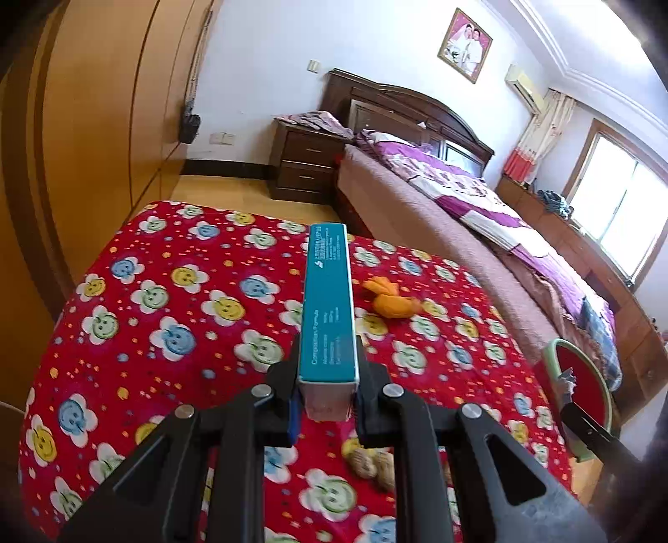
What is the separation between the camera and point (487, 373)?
25.1 centimetres

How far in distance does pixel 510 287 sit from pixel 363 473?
852 millimetres

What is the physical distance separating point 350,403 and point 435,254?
951mm

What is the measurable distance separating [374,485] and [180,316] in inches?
8.02

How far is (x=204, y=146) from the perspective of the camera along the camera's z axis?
1493mm

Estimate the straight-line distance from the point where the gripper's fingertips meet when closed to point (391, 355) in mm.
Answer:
128

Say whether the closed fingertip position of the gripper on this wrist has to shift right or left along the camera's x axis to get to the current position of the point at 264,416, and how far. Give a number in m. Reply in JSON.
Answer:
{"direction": "left", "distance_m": 0.019}

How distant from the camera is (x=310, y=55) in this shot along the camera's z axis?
50.32 inches

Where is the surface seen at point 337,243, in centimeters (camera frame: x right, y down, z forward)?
(0.3, -1.5, 11.7)

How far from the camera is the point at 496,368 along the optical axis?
25.7 cm

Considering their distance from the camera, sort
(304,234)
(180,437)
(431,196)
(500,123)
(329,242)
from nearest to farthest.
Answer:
1. (180,437)
2. (329,242)
3. (304,234)
4. (431,196)
5. (500,123)

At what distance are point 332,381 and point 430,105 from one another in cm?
243.9

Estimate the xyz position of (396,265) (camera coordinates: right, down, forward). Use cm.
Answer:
(9.5, -1.5, 36.3)

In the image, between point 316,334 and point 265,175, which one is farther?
point 265,175

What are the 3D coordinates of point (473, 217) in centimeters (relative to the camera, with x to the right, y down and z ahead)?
(64.3, -26.7, 101.4)

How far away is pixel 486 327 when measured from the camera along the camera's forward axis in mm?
316

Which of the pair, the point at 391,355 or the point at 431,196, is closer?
the point at 391,355

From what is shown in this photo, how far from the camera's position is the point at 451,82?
5.428 ft

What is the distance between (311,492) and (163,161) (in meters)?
1.22

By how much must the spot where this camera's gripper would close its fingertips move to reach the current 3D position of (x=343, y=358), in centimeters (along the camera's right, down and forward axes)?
(0.4, -0.9, -5.3)

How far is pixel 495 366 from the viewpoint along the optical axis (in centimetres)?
26.1

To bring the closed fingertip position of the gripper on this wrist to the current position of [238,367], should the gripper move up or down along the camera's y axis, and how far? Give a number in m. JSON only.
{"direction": "down", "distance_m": 0.035}

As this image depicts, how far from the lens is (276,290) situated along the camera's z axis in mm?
254

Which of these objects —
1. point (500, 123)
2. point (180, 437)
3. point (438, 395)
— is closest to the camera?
point (180, 437)

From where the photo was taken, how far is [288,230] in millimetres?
342

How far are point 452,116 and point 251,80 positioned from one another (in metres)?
1.79

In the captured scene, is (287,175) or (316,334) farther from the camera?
(287,175)
